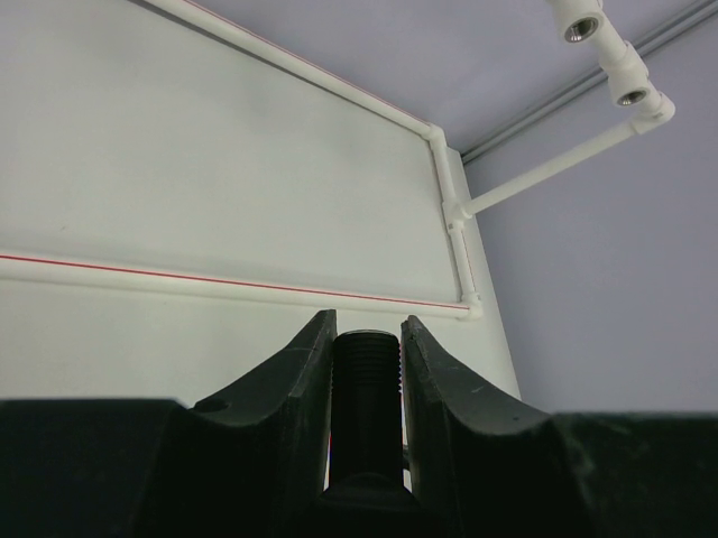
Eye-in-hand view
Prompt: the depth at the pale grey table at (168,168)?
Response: 49.9 cm.

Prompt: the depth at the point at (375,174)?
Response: 75.8 cm.

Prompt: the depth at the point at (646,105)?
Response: 55.4 cm.

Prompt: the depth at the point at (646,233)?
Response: 74.5 cm.

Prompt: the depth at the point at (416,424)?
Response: 9.4 cm.

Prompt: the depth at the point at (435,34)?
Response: 70.8 cm.

